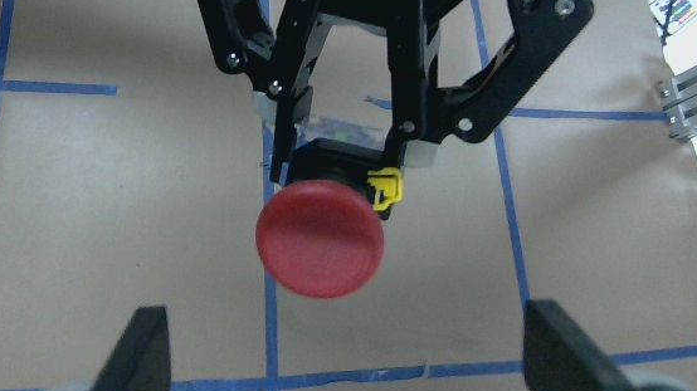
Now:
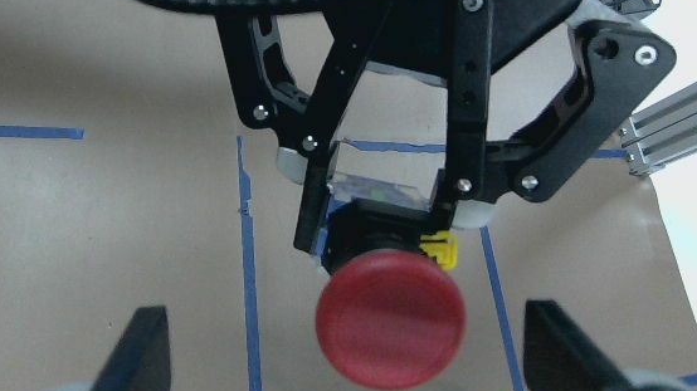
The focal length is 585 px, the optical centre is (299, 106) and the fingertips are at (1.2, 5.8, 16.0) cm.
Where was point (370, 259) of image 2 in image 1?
[301, 186]
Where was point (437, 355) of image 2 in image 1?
[358, 268]
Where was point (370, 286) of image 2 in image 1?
[299, 208]
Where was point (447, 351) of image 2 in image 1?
[366, 266]
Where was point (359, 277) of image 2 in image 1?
[290, 200]
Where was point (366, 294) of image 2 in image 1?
[297, 216]
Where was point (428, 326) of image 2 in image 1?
[349, 244]
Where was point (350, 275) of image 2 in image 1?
[282, 199]
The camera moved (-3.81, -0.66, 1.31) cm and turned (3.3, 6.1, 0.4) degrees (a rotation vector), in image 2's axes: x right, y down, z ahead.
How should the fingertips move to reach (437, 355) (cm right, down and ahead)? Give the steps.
Same point in image 1: (358, 268)
Lens distortion: small
Corrected for the turn = (358, 268) rotated by (-3.3, -6.1, -0.4) degrees = (297, 304)
Shift in x = 297 - 437 = -140 px
Pixels from centre = 297 - 299 = -2 px
Depth = (focal length * move right - pixels from centre * move ahead) / shift = (585 * (-3.81) - (-2) * 1.31) / (-140) = (-2228.85 - (-2.62)) / (-140) = -2226.23 / (-140) = 15.9 cm
Right of the camera = (x - centre x) * depth / focal length = (437 - 299) * 15.9 / 585 = 3.8 cm
Down from the camera = (y - centre y) * depth / focal length = (355 - 106) * 15.9 / 585 = 6.8 cm
From the fingertips = (right, down, depth) - fingertips = (3.8, 6.8, 15.9) - (1.2, 5.8, 16.0) = (2.6, 1.0, -0.1) cm
Between the fingers? maybe
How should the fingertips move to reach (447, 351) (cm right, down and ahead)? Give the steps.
Same point in image 1: (366, 266)
Lens distortion: small
Corrected for the turn = (366, 266) rotated by (-3.3, -6.1, -0.4) degrees = (305, 301)
Shift in x = 305 - 447 = -142 px
Pixels from centre = 305 - 299 = 6 px
Depth = (focal length * move right - pixels from centre * move ahead) / shift = (585 * (-3.81) - 6 * 1.31) / (-142) = (-2228.85 - 7.86) / (-142) = -2236.71 / (-142) = 15.8 cm
Right of the camera = (x - centre x) * depth / focal length = (447 - 299) * 15.8 / 585 = 4.0 cm
Down from the camera = (y - centre y) * depth / focal length = (351 - 106) * 15.8 / 585 = 6.6 cm
From the fingertips = (right, down, depth) - fingertips = (4.0, 6.6, 15.8) - (1.2, 5.8, 16.0) = (2.8, 0.8, -0.2) cm
Between the fingers? maybe
